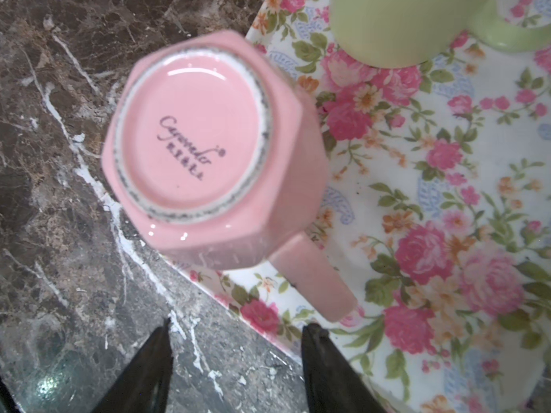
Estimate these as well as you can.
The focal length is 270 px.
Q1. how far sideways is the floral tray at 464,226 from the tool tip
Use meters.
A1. I'd say 0.127 meters to the right.

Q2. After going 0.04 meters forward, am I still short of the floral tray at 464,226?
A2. Yes

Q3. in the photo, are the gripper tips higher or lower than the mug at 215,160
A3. The gripper tips are lower in the photo.

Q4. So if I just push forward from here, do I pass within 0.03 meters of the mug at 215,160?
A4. No

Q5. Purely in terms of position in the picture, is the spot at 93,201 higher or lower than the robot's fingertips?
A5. In the picture, the spot at 93,201 appears higher than the robot's fingertips.

